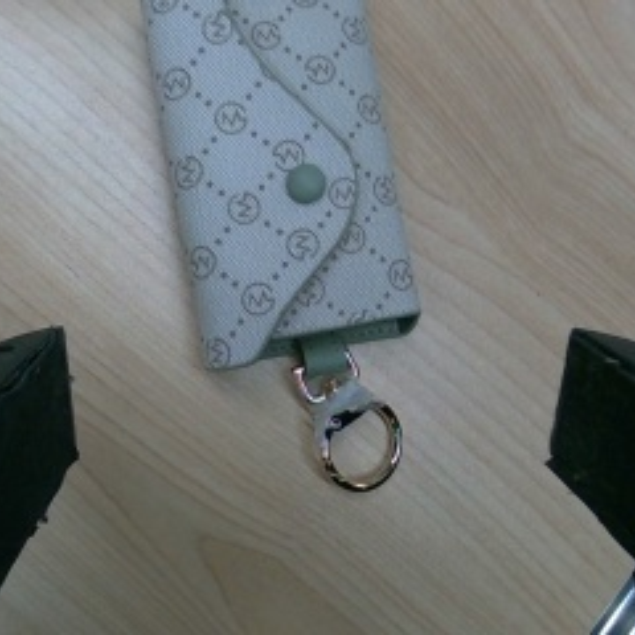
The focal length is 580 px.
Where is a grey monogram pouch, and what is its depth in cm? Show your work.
Location: (263, 62)
Edges: (174, 186), (387, 147)
Apparent size = √((387 - 174)² + (186 - 147)²) = 217 px
Actual size ≈ 6.1 cm
Depth = focal length · actual size / apparent size = 580 · 6.1 / 217 = 16.3 cm
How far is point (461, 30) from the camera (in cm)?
18.9
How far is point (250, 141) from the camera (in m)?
0.151
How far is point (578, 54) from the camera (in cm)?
19.5
